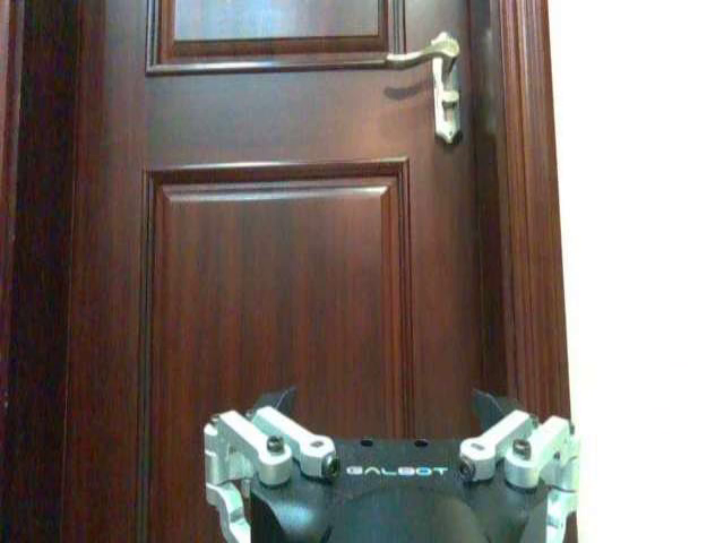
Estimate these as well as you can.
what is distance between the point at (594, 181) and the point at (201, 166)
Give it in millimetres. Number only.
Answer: 616
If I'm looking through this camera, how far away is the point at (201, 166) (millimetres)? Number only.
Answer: 621
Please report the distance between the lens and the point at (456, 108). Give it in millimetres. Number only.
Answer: 616
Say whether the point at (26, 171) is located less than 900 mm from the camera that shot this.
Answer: yes
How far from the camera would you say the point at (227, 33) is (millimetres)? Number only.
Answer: 639
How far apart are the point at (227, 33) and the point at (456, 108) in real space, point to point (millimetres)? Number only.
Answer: 410
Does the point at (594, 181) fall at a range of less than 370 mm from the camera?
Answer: no
